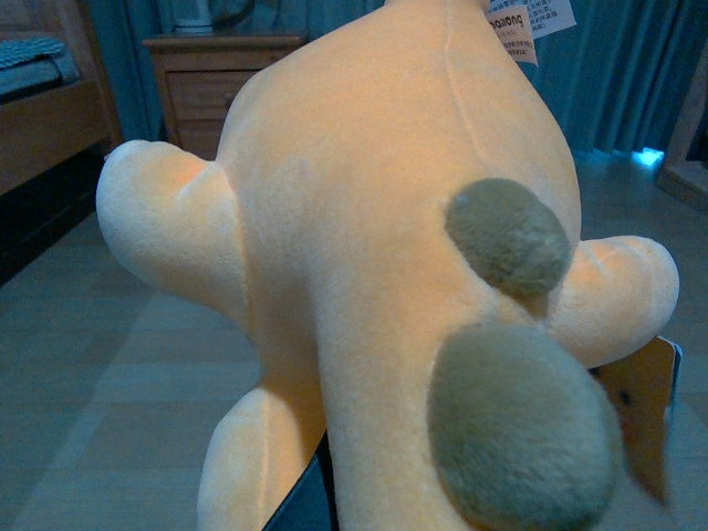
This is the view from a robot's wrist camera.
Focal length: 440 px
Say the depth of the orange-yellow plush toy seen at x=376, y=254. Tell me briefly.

About 0.068 m.

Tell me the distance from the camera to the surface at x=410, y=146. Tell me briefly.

I'd say 0.079 m.

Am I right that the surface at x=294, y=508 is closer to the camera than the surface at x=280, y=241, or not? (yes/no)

Yes

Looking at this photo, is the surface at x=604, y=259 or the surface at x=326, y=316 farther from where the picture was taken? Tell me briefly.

Looks like the surface at x=604, y=259.

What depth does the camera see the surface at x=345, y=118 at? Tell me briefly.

Close to 0.090 m.

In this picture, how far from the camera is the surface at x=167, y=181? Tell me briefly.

I'd estimate 0.110 m.

